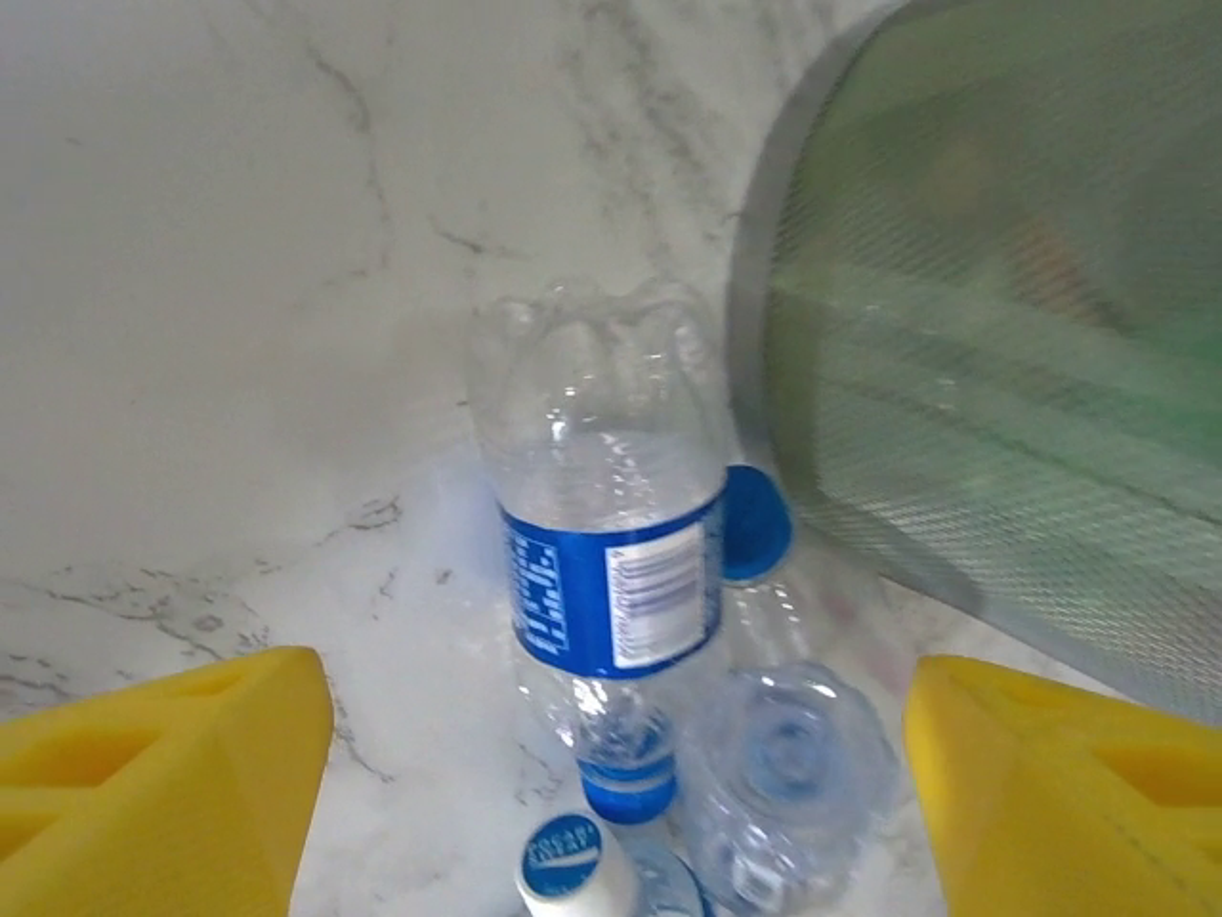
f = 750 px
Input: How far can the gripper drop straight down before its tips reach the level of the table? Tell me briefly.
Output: The drop is 10.9 cm.
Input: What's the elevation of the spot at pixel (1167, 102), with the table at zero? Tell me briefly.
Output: It's 11.0 cm up.
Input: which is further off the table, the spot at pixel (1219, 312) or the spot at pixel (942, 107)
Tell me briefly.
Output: It's the spot at pixel (1219, 312).
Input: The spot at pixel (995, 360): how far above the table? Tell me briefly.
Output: It's 9.0 cm up.
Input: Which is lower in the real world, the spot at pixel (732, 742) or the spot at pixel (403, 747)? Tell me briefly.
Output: The spot at pixel (403, 747) is lower.
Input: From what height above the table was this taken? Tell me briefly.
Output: The camera is at 17.5 cm.
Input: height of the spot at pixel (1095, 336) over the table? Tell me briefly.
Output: Its height is 11.1 cm.
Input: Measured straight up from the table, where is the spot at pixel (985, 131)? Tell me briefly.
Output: Its height is 7.4 cm.
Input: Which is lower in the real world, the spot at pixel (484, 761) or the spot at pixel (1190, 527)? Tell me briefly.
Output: It's the spot at pixel (484, 761).
